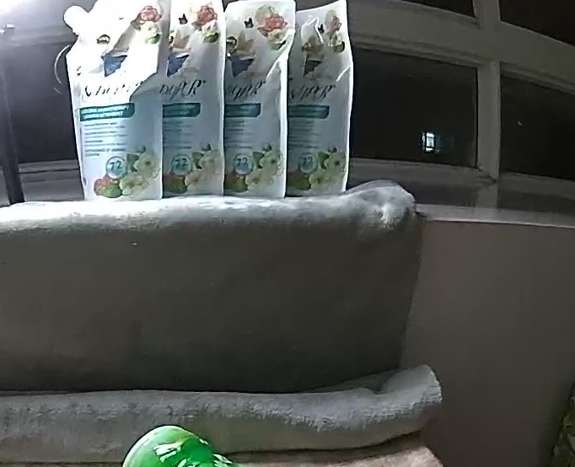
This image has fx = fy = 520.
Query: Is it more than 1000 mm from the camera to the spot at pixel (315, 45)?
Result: No.
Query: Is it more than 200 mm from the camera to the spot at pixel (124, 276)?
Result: Yes.
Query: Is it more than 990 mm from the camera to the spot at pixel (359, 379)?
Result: No.
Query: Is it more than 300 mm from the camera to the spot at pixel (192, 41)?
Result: Yes.
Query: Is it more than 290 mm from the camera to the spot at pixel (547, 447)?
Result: Yes.
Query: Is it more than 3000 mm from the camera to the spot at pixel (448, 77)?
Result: No.
